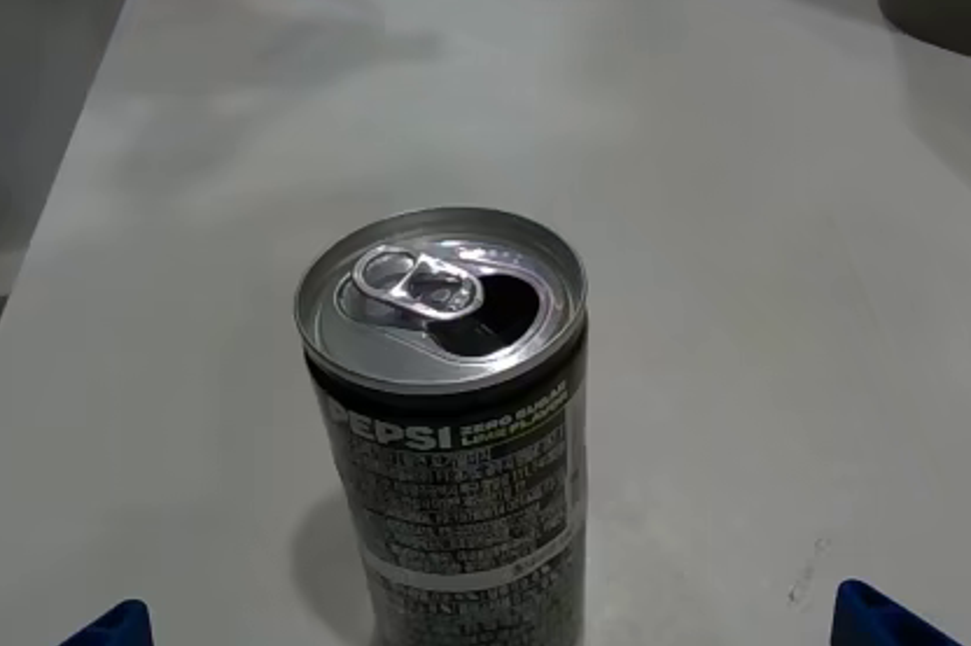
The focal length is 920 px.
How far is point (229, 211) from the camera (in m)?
0.376
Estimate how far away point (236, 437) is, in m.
0.279
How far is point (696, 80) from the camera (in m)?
0.447
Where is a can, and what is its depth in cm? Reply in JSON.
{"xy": [449, 385], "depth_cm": 14.4}
